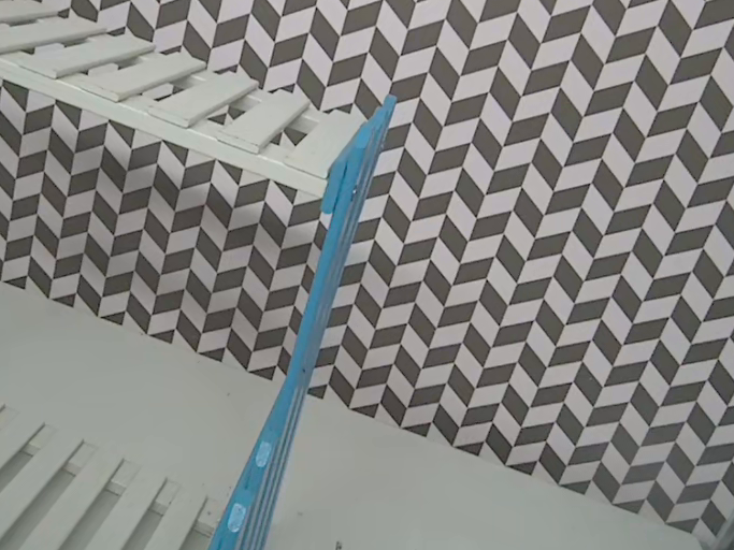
The camera's distance to the point at (128, 549) comes out to 18 in.
For the point at (39, 465) versus the point at (218, 315), closer to the camera is the point at (39, 465).
From the camera's viewpoint, the farther of the point at (70, 498) and the point at (723, 478) is the point at (723, 478).
The straight-line distance between the point at (298, 56) and the point at (218, 315) is 9 in.
From the viewpoint of this photo, the point at (298, 56) is 21 in away.
From the look of it, the point at (667, 421) is 25 in from the camera.
